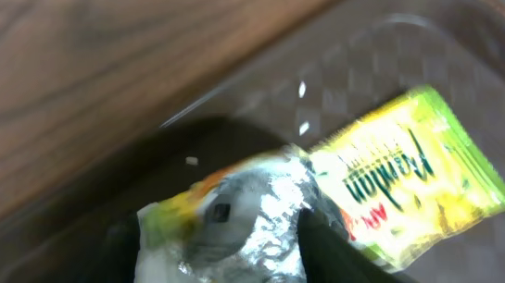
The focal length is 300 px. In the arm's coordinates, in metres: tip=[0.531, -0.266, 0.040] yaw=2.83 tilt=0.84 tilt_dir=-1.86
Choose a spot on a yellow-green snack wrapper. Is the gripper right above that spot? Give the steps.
Yellow-green snack wrapper: at (412, 182)
Spot straight below the gripper: (217, 223)
Gap right in the image ≈ 0.081 m
Gap up in the image ≈ 0.018 m
Image right, in the arm's axes = (cos(yaw), sin(yaw)) = (cos(2.83), sin(2.83)) = (-0.952, 0.307)
Image up, in the arm's axes = (-sin(yaw), cos(yaw)) = (-0.307, -0.952)
Move = gap right × image right + gap up × image up = 0.081 × (-0.952, 0.307) + 0.018 × (-0.307, -0.952) = (-0.083, 0.008) m
New position = tip + move = (0.531, -0.266) + (-0.083, 0.008) = (0.448, -0.258) m
Distance to move = √((-0.083)² + 0.008²) = 0.083 m
Lined up (within 0.02 m)? 0.083 ≥ 0.02, so no
